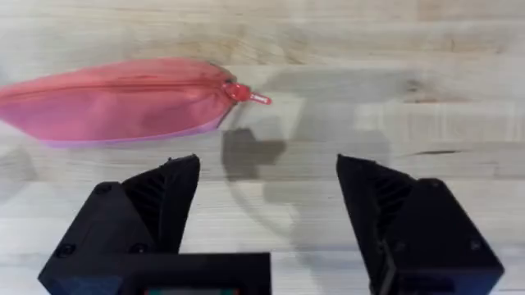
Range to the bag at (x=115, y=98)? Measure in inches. 10.9 in
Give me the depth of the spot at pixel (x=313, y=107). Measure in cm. 35.3 cm
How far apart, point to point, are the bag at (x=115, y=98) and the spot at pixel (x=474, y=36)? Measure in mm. 391 mm
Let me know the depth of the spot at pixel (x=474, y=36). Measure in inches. 13.5 in
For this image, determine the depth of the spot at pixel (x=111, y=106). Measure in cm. 28.0 cm
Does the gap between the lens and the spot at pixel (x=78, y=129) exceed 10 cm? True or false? True
